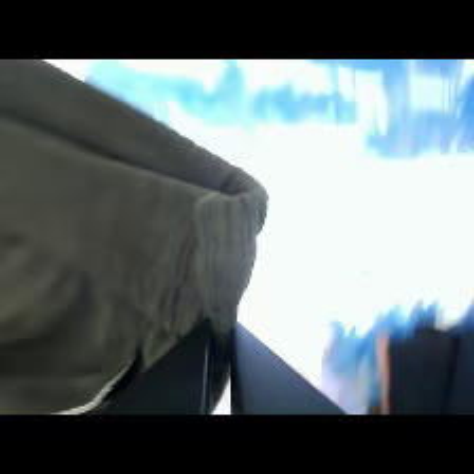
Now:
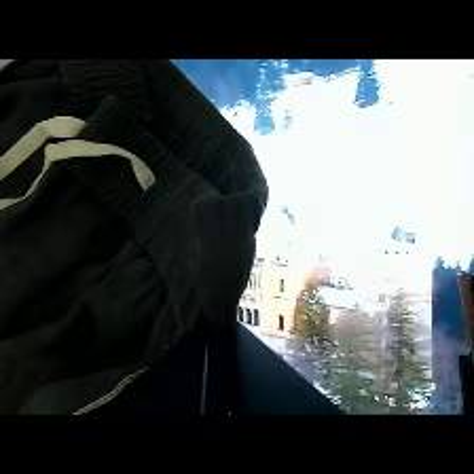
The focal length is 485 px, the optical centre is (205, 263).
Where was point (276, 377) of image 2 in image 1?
on the gripper
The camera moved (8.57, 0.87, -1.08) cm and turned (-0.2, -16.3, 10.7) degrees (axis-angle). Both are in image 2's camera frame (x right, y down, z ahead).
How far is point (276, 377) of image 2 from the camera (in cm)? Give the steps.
Same point in image 1: it moves with the camera, so can't triangulate
Depth: about 11.8 cm
